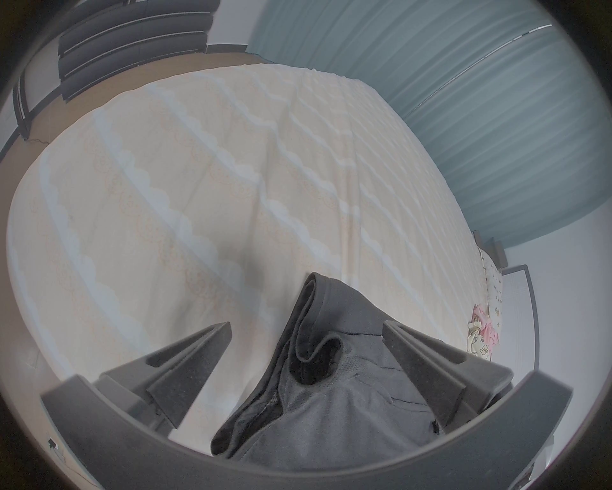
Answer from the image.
Give me the range from the camera to the surface at (255, 257). Tell me briefly.
It's roughly 13.0 cm from the lens.

Give me the range from the camera to the surface at (353, 184). Tell me briefly.
It's roughly 21.7 cm from the lens.

Give me the range from the camera to the surface at (244, 129). Tell me briefly.
It's roughly 16.2 cm from the lens.

Give me the range from the camera to the surface at (276, 250). Tell me briefly.
It's roughly 14.1 cm from the lens.

Give me the range from the camera to the surface at (337, 254). Tell me briefly.
It's roughly 17.2 cm from the lens.

